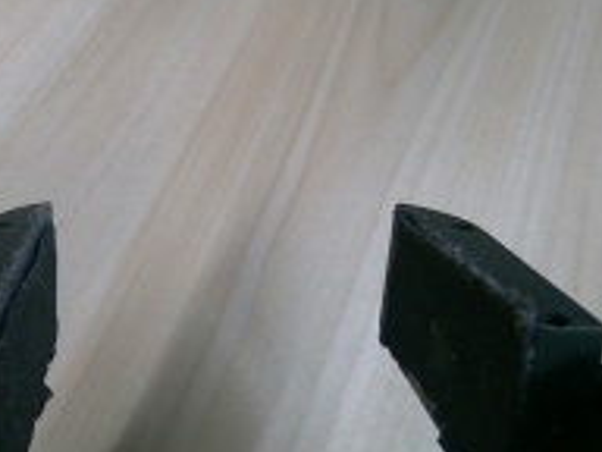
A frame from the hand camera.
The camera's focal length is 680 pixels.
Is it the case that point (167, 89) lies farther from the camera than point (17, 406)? yes
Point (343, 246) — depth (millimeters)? ~157 mm
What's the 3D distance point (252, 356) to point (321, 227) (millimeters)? ~34 mm
